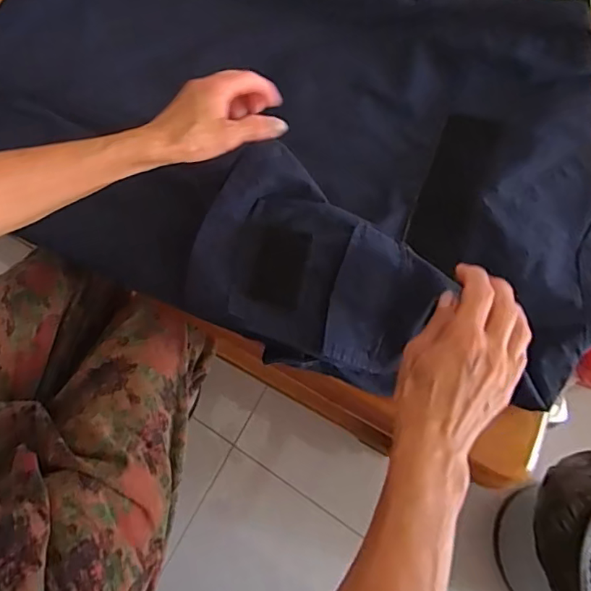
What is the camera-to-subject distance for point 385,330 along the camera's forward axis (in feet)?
1.58

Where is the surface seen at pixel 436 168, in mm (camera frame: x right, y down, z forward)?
(141, -135, 545)

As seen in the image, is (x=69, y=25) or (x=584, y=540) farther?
(x=584, y=540)

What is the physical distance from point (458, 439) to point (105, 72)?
1.636ft

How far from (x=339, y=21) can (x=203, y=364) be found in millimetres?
432

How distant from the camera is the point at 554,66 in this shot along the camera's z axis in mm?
533

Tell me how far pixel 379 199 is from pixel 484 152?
11.6 centimetres

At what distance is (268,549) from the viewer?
1.04m

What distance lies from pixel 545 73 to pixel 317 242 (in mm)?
300

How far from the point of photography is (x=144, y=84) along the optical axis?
550mm

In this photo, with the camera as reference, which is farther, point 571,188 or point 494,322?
point 571,188

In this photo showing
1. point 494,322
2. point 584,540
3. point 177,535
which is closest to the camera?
point 494,322

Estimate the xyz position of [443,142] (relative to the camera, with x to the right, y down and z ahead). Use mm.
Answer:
(150, -163, 548)

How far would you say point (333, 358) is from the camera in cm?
46.4

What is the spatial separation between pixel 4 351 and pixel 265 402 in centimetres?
94.4

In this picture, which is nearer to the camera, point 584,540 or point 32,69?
point 32,69

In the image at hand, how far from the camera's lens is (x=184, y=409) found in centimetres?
53.7

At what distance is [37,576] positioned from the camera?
380 mm

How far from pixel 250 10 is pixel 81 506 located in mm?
542

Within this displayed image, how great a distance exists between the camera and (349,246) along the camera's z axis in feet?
1.53

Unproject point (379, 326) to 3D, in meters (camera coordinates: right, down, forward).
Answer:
(0.068, 0.021, 0.481)

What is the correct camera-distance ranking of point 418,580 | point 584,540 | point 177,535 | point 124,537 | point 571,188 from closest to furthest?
point 418,580 → point 124,537 → point 571,188 → point 584,540 → point 177,535

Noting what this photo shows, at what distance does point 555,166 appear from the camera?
52.3 cm
